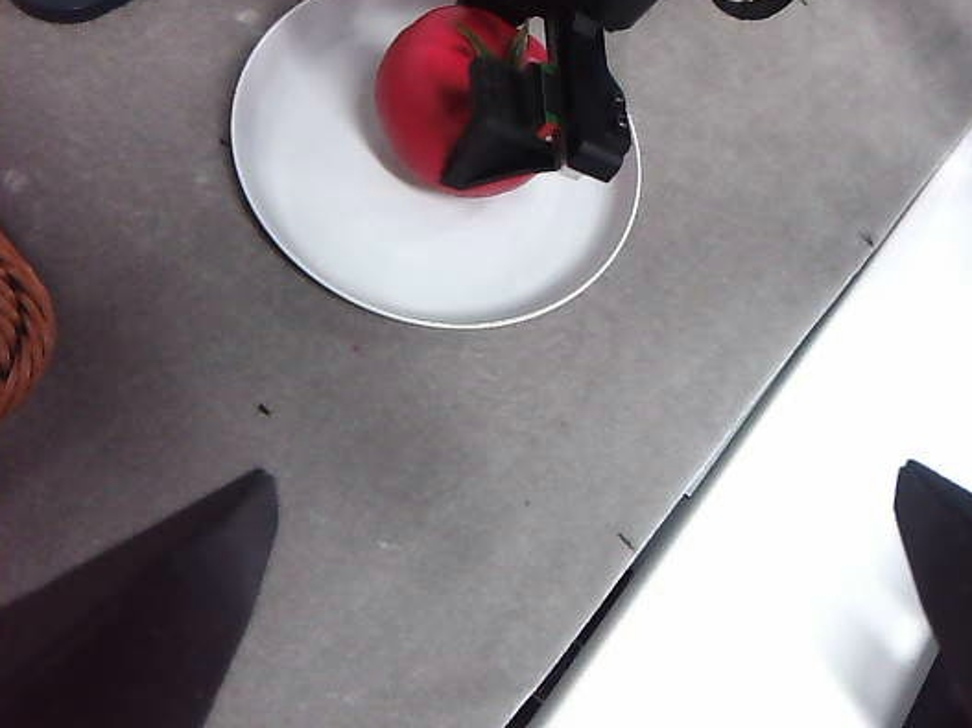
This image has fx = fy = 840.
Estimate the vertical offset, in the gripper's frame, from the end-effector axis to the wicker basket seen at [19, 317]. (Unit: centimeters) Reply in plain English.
The TCP, moving up or down in the gripper frame to center on the wicker basket seen at [19, 317], needs to go 3 centimeters down.
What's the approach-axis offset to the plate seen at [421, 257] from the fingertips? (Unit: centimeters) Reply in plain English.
Counting only the direction the gripper points, the plate seen at [421, 257] is ahead of the jaw tips by 25 centimeters.
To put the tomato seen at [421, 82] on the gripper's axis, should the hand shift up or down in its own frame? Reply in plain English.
In gripper coordinates, the vertical direction toward the tomato seen at [421, 82] is up.
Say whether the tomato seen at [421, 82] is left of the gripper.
Yes
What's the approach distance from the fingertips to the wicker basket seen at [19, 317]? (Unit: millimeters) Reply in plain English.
The forward offset of the wicker basket seen at [19, 317] from the gripper's fingertips along the gripper's axis is 138 millimeters.
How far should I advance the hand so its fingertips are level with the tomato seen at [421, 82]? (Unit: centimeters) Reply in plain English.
Moving straight along its axis, the tool tip reaches the level of the tomato seen at [421, 82] after 25 centimeters.
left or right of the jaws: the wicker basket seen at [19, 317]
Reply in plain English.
To reach the wicker basket seen at [19, 317], the hand has to go left.
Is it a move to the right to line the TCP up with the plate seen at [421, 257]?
No
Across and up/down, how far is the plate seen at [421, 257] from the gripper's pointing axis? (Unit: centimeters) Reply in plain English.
To line the gripper up with the plate seen at [421, 257] in its own frame, it should move 8 centimeters left and 5 centimeters down.
